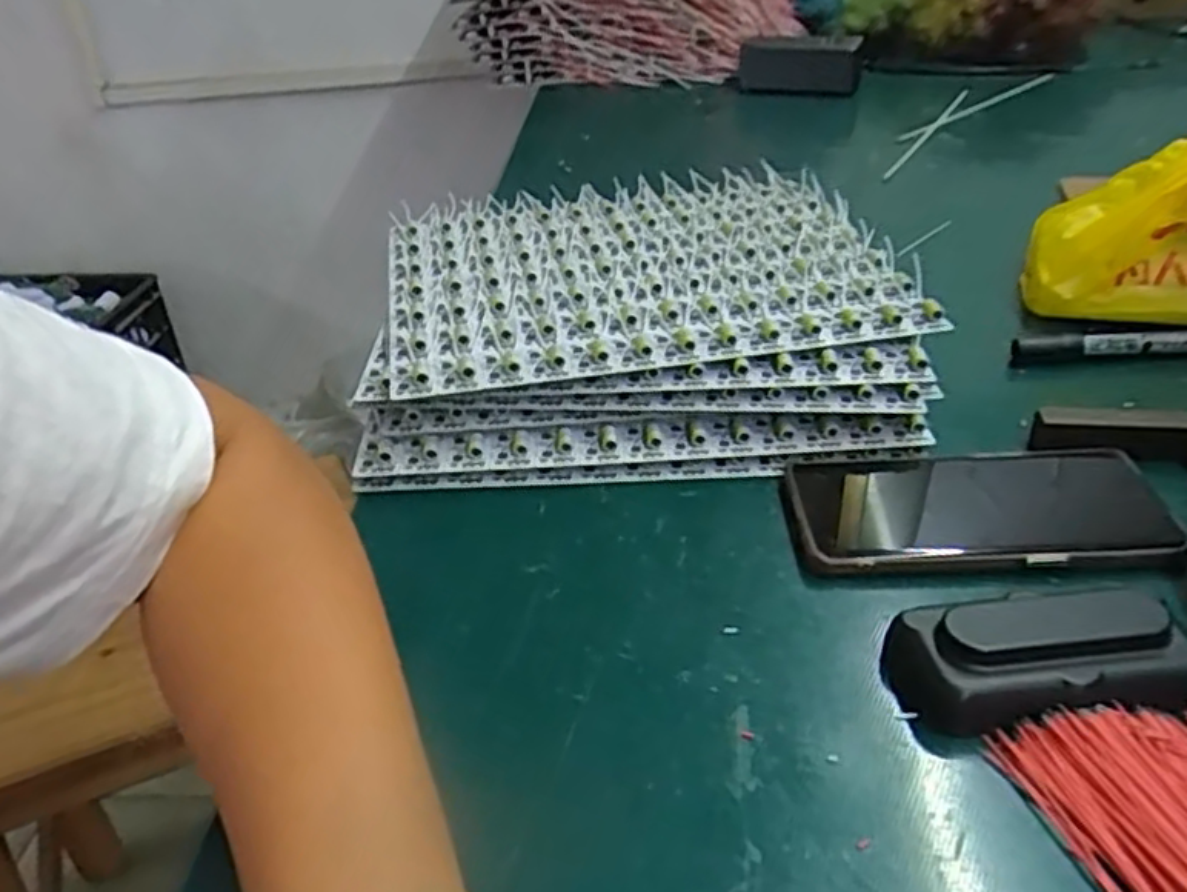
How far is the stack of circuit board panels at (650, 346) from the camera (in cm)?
57.1
